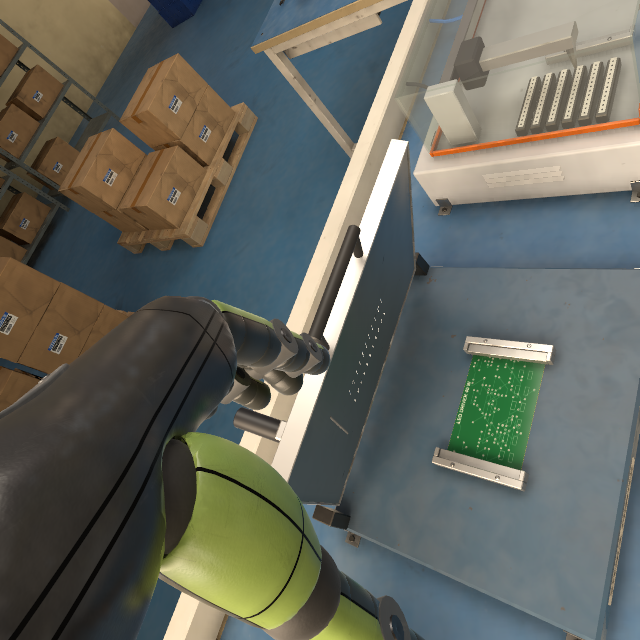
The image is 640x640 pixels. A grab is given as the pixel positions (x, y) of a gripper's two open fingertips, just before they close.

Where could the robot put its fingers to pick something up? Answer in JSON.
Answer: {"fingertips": [[475, 485], [484, 450]]}

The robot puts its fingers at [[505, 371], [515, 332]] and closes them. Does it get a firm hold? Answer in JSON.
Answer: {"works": true}

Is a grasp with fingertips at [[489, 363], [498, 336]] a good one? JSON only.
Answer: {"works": true}

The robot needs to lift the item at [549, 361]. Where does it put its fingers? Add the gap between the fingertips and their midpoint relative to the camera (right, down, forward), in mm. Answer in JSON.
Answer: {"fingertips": [[504, 366], [512, 336]], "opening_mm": 44, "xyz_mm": [262, 44, 683]}

